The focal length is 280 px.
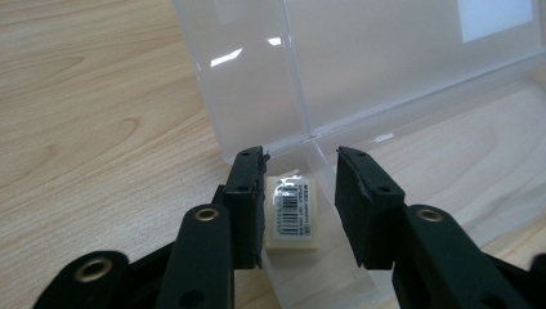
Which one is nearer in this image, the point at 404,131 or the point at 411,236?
the point at 411,236

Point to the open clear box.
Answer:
(411, 129)

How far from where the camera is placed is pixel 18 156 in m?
0.142

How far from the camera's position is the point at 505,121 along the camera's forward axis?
0.169 meters

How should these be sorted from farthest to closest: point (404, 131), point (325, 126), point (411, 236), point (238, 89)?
point (404, 131) > point (325, 126) > point (238, 89) > point (411, 236)

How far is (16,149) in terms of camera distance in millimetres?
143

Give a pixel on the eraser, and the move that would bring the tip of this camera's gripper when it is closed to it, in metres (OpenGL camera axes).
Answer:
[292, 215], offset (-0.002, -0.016, 0.005)

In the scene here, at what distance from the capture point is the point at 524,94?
180 millimetres

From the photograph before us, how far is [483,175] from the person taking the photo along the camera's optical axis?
0.150 metres

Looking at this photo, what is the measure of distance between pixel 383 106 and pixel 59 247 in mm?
168

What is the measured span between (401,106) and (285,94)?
2.73 inches

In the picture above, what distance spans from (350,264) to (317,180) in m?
0.042

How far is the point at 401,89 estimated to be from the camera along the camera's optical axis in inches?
5.85

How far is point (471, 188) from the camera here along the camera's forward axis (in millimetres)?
146

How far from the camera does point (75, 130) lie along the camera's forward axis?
0.151 metres

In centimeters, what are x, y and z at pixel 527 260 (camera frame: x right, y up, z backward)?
(11.8, -4.9, -12.9)

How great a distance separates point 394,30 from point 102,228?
17.0cm

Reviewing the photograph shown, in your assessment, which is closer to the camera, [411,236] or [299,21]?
[411,236]

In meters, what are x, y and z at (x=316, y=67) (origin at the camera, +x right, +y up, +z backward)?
(0.020, 0.040, -0.129)
